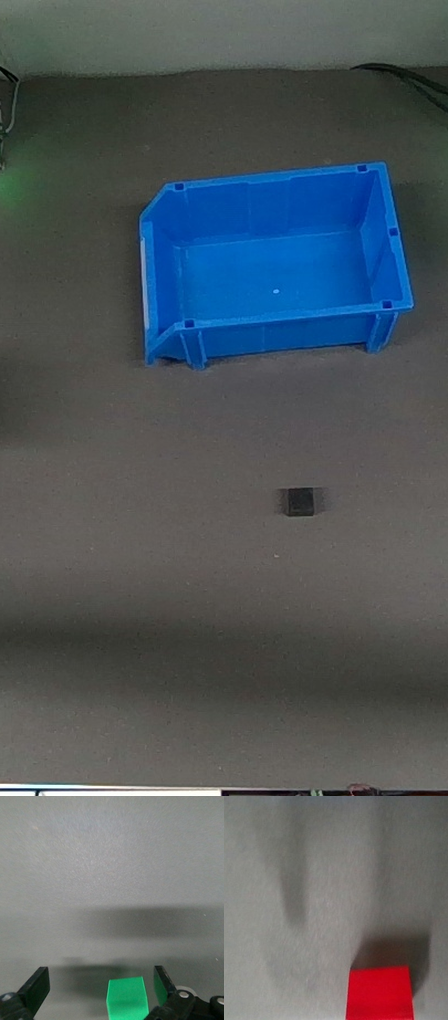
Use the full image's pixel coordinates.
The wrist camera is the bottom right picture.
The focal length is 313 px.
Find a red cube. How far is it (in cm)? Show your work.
Pixel: (382, 1010)
Endpoints: (347, 1013), (412, 1009)
Apparent size = sqrt((412 - 347)**2 + (1013 - 1009)**2) = 65 px
True size ~ 3.4 cm
Depth = focal length * true size / apparent size = 313 * 3.4 / 65 = 16.4 cm
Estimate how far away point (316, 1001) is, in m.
0.202
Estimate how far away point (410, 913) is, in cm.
16.0
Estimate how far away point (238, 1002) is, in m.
0.204
